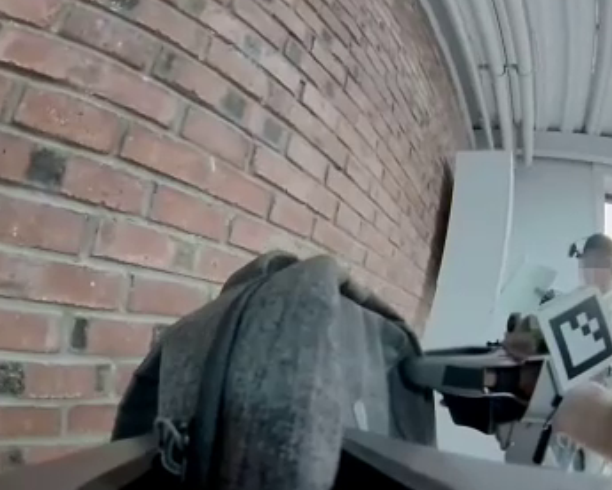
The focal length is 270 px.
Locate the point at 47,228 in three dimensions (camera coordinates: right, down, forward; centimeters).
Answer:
(-26.1, -3.0, 20.2)

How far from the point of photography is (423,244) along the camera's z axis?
114.0 centimetres

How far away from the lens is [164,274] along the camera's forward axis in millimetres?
310

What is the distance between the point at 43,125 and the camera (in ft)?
0.63

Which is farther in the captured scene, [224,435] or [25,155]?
[25,155]

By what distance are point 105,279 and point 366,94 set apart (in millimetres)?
710

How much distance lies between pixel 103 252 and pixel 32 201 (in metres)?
0.10

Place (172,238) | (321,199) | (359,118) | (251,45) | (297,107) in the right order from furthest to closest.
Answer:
(359,118)
(321,199)
(297,107)
(251,45)
(172,238)

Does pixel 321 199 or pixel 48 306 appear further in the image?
pixel 321 199

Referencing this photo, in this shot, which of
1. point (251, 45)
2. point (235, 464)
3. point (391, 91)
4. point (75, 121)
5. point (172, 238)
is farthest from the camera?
point (391, 91)

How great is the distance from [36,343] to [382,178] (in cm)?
81.9

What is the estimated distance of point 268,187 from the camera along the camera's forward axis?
1.453 feet

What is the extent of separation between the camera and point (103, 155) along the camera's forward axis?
0.808ft

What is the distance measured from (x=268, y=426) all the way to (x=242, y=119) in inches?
16.34

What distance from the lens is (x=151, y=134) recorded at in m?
0.29

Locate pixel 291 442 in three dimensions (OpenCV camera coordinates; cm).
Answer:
(-0.2, 5.5, 6.3)

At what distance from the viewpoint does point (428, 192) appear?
112.9 cm

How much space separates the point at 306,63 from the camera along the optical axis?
493 millimetres

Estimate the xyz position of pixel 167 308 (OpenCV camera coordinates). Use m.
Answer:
(-0.181, 0.080, 0.315)

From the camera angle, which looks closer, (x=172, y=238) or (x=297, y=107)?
(x=172, y=238)

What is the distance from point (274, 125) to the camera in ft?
1.45

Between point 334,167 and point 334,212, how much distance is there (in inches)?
3.70

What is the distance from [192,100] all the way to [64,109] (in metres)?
0.16
